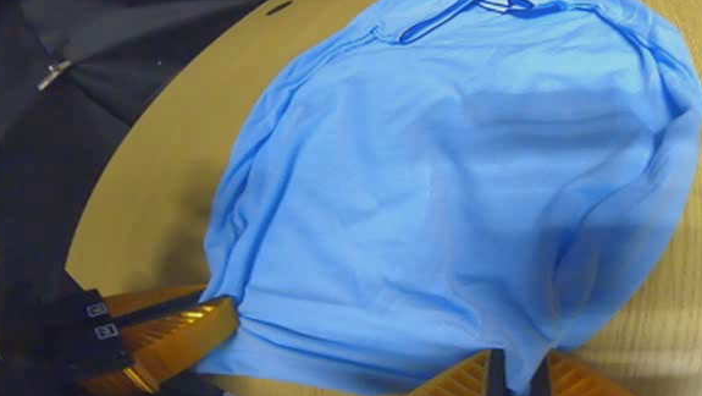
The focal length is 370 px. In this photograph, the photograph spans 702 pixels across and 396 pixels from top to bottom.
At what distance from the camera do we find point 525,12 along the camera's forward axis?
253 mm

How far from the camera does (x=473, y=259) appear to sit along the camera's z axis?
0.157 m

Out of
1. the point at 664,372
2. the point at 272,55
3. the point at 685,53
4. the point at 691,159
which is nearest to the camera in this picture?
the point at 664,372

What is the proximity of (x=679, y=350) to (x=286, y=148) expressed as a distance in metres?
0.277

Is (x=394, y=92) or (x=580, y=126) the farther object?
(x=394, y=92)

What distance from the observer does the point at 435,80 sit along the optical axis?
245mm

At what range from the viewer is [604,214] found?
13.2cm

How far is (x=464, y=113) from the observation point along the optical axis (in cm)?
21.2

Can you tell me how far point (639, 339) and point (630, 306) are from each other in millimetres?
17

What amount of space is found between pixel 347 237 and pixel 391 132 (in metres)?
0.081

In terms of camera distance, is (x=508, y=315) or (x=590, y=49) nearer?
(x=508, y=315)

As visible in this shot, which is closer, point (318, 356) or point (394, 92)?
point (318, 356)

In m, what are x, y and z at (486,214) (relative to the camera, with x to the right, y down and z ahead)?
(0.064, 0.009, 0.165)

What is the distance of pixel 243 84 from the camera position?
449 millimetres

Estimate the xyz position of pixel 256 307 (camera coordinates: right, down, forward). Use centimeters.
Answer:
(-6.4, 7.0, 21.1)

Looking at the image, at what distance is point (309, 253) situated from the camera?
0.690ft

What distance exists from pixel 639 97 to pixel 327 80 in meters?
0.243

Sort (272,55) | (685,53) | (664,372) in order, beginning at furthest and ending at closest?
(272,55)
(685,53)
(664,372)

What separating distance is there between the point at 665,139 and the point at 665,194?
0.038m

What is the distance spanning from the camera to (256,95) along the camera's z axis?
1.317 ft

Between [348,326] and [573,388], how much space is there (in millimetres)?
110

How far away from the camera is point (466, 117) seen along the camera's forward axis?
0.685ft

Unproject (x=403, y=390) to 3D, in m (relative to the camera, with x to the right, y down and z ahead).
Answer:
(0.015, 0.096, 0.144)
